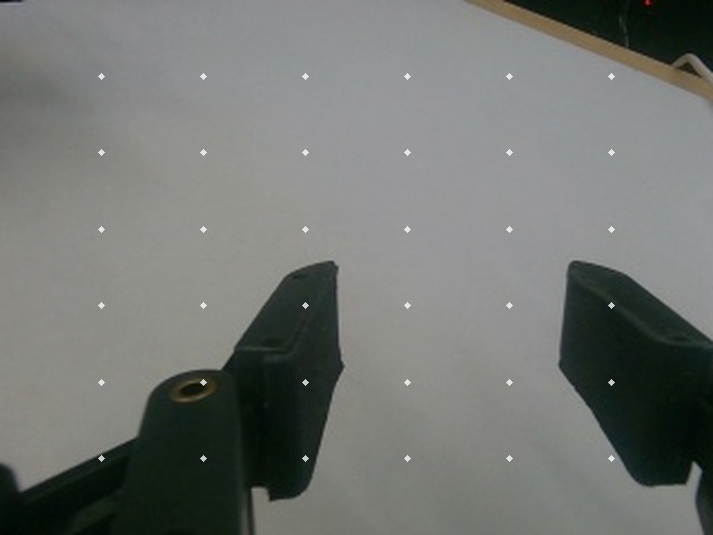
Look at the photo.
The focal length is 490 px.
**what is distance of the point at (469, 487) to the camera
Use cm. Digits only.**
16.0

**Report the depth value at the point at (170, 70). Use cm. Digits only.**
37.2

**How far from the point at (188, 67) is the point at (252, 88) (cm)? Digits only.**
6.0

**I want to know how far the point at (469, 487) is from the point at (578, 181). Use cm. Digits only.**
20.4

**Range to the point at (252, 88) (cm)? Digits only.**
35.7

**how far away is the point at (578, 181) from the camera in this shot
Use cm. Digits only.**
28.6

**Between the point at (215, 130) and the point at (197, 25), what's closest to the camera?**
point at (215, 130)

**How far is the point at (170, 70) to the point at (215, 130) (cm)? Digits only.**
9.7

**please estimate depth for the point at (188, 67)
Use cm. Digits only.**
37.8

